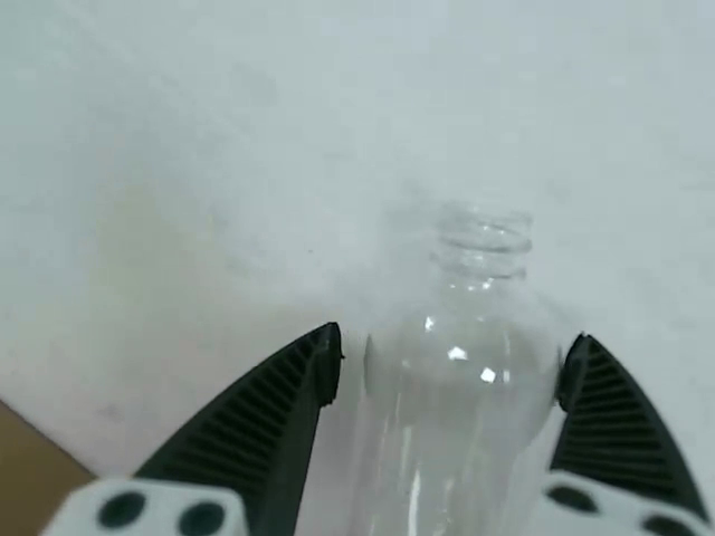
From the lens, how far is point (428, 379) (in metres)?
0.132

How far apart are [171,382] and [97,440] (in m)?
0.040

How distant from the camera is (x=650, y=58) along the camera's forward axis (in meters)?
0.110

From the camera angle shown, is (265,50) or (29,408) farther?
(29,408)

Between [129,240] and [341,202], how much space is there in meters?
0.064

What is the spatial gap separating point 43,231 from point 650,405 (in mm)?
163

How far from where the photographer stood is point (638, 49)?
11.0 cm

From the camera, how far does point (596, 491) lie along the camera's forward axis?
2.91 inches

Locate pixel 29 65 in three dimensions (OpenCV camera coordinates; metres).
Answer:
(-0.088, -0.054, 0.138)

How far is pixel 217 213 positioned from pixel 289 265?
0.080ft

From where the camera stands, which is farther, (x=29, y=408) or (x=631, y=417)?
(x=29, y=408)

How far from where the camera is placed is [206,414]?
96 millimetres

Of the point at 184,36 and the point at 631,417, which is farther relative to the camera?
the point at 184,36

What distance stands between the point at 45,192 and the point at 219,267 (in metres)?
0.056

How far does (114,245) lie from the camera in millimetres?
149

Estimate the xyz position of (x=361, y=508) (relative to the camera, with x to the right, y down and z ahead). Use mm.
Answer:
(3, 75, 155)

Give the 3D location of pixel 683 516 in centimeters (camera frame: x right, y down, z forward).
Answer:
(4.7, 3.6, 7.1)

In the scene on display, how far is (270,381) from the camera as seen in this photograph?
0.108 meters

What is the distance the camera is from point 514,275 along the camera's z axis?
0.421ft

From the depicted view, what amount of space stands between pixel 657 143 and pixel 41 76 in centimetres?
15.6

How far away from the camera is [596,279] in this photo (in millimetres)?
125
